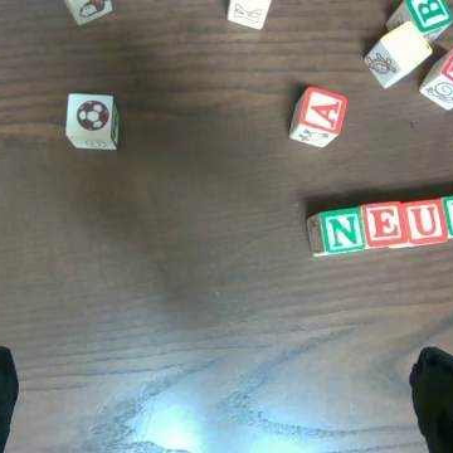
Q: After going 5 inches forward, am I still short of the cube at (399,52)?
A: Yes.
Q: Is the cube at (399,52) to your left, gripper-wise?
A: No.
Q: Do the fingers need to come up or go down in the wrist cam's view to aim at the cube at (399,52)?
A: Going by the hand-eye camera, the hand must shift toward the cube at (399,52) up.
